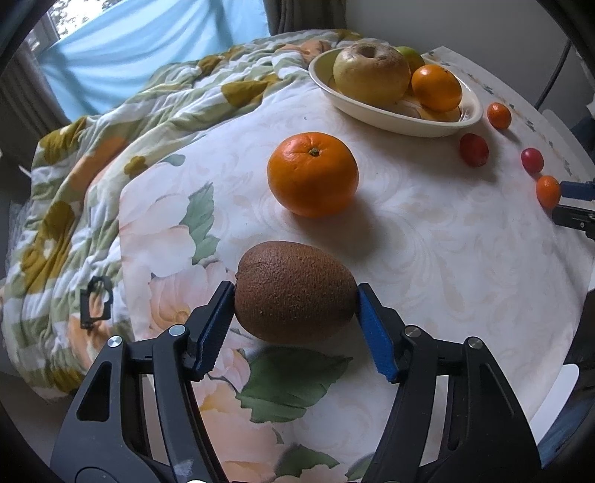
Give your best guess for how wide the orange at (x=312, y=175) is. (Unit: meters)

Roughly 0.055m.

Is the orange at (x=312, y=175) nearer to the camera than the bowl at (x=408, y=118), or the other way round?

The orange.

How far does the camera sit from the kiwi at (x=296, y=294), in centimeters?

Roughly 9.4cm.

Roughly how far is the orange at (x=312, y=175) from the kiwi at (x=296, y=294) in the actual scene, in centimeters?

Roughly 6.5cm.

